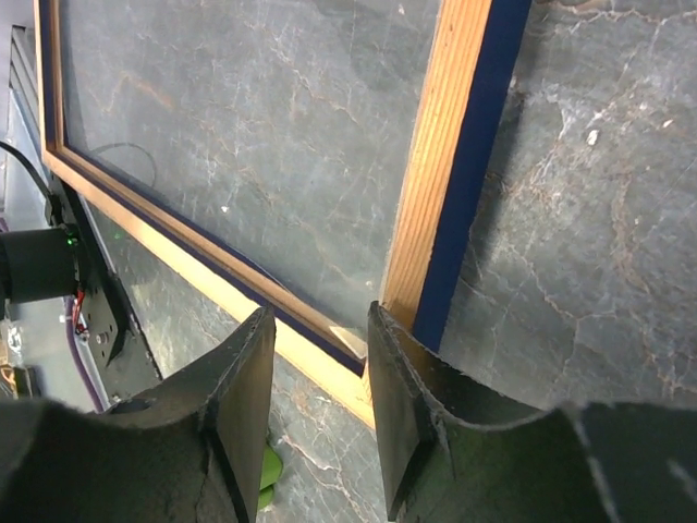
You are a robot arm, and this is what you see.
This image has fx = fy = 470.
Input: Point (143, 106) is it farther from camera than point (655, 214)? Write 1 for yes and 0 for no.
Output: 1
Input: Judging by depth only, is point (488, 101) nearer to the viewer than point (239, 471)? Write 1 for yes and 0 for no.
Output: 0
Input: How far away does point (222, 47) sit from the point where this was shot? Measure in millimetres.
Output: approx. 230 mm
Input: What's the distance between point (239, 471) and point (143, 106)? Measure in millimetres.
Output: approx. 279 mm
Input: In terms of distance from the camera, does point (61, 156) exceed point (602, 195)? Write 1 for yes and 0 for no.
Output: 1
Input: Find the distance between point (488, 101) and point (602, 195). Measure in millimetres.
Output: approx. 39 mm
